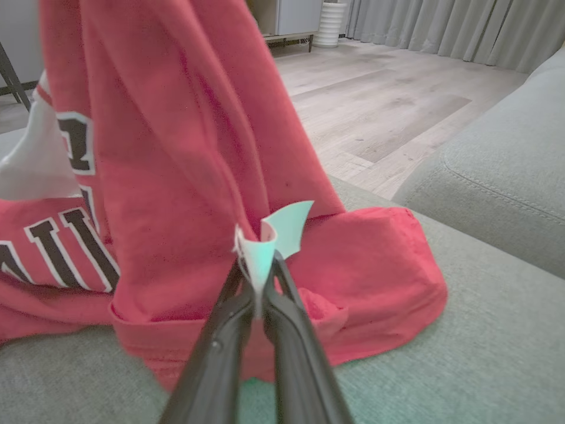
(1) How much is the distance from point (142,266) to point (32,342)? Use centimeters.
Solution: ~8.3 centimeters
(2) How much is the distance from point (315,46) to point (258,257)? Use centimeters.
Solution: ~324.9 centimeters
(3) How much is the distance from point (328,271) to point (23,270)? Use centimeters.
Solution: ~13.7 centimeters
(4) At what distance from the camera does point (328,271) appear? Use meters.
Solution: 0.141 meters.
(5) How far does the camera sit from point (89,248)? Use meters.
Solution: It's 0.123 meters away.
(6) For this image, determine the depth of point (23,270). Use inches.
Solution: The depth is 4.4 inches.
